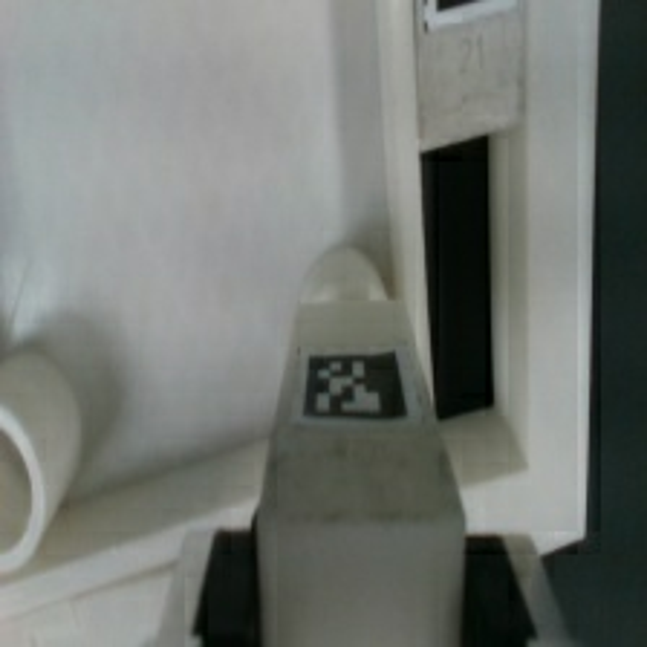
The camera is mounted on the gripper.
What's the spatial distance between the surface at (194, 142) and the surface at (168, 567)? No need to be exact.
8 cm
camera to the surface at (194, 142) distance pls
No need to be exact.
15 cm
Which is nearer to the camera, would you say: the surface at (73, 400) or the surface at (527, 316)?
The surface at (527, 316)
